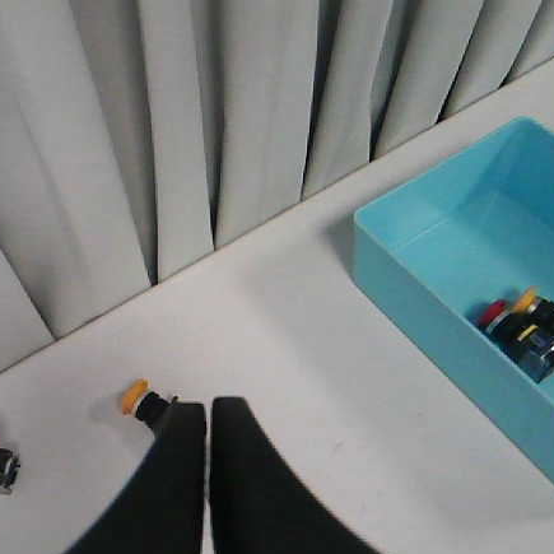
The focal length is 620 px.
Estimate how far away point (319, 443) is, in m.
0.576
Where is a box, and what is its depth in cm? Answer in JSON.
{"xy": [520, 210], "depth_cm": 71.1}
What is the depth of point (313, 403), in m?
0.600
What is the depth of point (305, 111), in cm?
60.7
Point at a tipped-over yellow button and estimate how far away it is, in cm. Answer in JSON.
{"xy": [138, 389], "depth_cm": 58.0}
